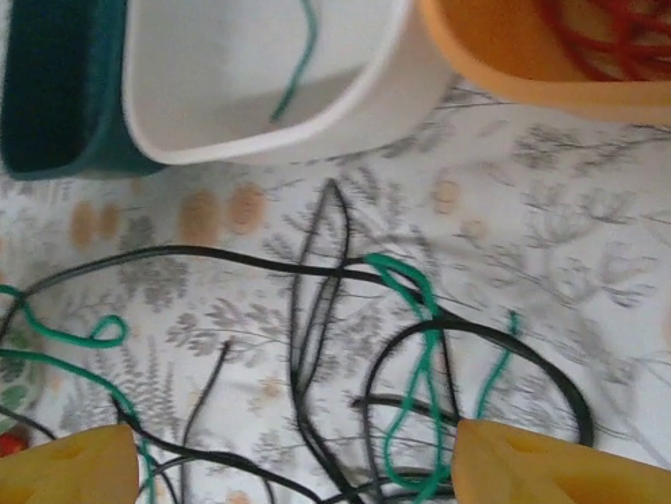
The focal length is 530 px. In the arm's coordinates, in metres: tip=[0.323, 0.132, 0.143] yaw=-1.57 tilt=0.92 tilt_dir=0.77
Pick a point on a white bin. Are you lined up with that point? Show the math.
White bin: at (218, 19)
Spot straight below the gripper: (536, 390)
Offset right in the image ≈ -0.148 m
Offset up in the image ≈ 0.201 m
Image right, in the arm's axes = (cos(yaw), sin(yaw)) = (cos(-1.57), sin(-1.57)) = (0.001, -1.000)
Image up, in the arm's axes = (-sin(yaw), cos(yaw)) = (1.000, 0.001)
Move = offset right × image right + offset up × image up = -0.148 × (0.001, -1.000) + 0.201 × (1.000, 0.001) = (0.201, 0.148) m
Goal = tip + move = (0.323, 0.132) + (0.201, 0.148) = (0.524, 0.280) m
Length of the move = √(0.201² + 0.148²) = 0.250 m
Lined up (within 0.02 m)? 0.250 ≥ 0.02, so no
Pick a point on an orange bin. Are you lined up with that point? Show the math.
Orange bin: at (481, 15)
Spot straight below the gripper: (536, 390)
Offset right in the image ≈ 0.010 m (as if seen from straight overhead; perspective puts the point's pixel left of the landing spot)
Offset up in the image ≈ 0.120 m
Image right, in the arm's axes = (cos(yaw), sin(yaw)) = (cos(-1.57), sin(-1.57)) = (0.001, -1.000)
Image up, in the arm's axes = (-sin(yaw), cos(yaw)) = (1.000, 0.001)
Move = offset right × image right + offset up × image up = 0.010 × (0.001, -1.000) + 0.120 × (1.000, 0.001) = (0.120, -0.010) m
Goal = tip + move = (0.323, 0.132) + (0.120, -0.010) = (0.443, 0.122) m
Length of the move = √(0.120² + (-0.010)²) = 0.120 m
Lined up (within 0.02 m)? 0.120 ≥ 0.02, so no
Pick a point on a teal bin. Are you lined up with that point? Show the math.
Teal bin: at (61, 114)
Spot straight below the gripper: (536, 390)
Offset right in the image ≈ -0.319 m
Offset up in the image ≈ 0.193 m
Image right, in the arm's axes = (cos(yaw), sin(yaw)) = (cos(-1.57), sin(-1.57)) = (0.001, -1.000)
Image up, in the arm's axes = (-sin(yaw), cos(yaw)) = (1.000, 0.001)
Move = offset right × image right + offset up × image up = -0.319 × (0.001, -1.000) + 0.193 × (1.000, 0.001) = (0.193, 0.319) m
Goal = tip + move = (0.323, 0.132) + (0.193, 0.319) = (0.516, 0.451) m
Length of the move = √(0.193² + 0.319²) = 0.373 m
Lined up (within 0.02 m)? 0.373 ≥ 0.02, so no
